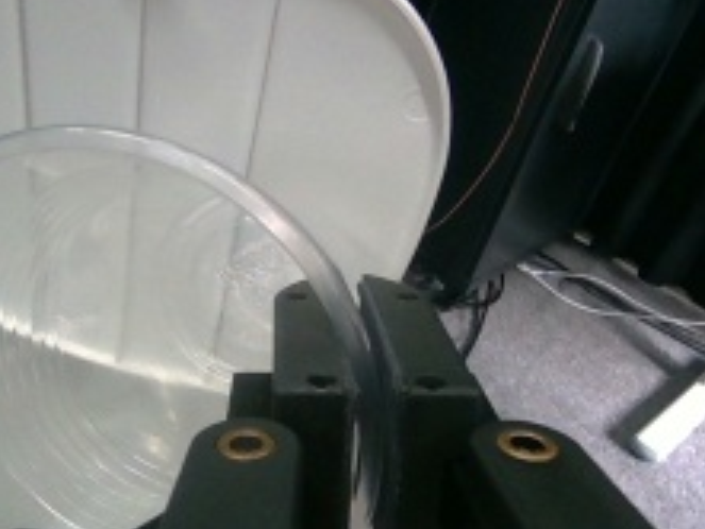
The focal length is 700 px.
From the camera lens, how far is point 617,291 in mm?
2075

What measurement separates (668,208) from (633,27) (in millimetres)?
677

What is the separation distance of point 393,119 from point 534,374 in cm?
159.7

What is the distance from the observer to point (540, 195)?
1.778 meters

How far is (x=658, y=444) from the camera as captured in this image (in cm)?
154.0

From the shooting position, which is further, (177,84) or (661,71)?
(661,71)

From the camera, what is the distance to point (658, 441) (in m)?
1.546

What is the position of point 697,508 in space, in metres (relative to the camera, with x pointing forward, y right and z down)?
(1.457, 0.694, 0.497)

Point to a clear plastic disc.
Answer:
(81, 387)

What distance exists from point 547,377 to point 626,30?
0.782 metres

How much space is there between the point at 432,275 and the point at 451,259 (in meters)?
0.079

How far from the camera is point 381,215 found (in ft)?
0.632

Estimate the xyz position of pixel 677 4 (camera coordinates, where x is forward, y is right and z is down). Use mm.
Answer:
(1717, 741, -595)

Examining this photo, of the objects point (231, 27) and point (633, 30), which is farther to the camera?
point (633, 30)

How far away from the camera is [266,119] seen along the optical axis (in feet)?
0.599

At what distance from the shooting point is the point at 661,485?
148.2cm

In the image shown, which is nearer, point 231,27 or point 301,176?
point 231,27

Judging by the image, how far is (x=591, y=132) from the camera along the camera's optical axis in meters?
1.784
